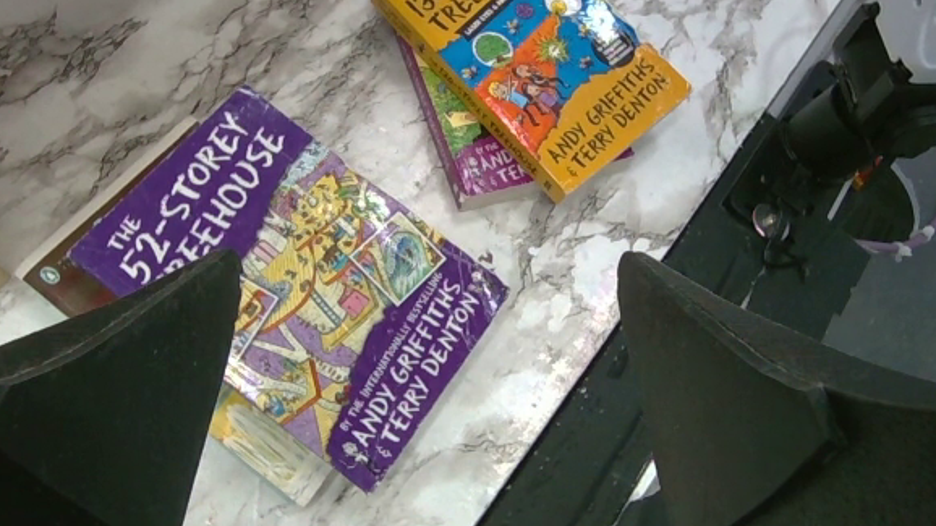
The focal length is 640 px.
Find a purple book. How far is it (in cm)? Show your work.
Location: (363, 308)
Opposite edges: (152, 172), (440, 392)
Size in the image = √((440 − 152)² + (392 − 172)²) = 362 px
Physical size ≈ 19.5 cm
Distance from the camera = focal length × physical size / size in the image = 640 × 19.5 / 362 = 34.5 cm
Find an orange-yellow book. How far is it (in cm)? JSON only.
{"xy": [519, 33], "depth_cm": 44.3}
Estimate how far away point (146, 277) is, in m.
0.324
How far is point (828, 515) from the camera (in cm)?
6.7
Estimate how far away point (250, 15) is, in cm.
45.8
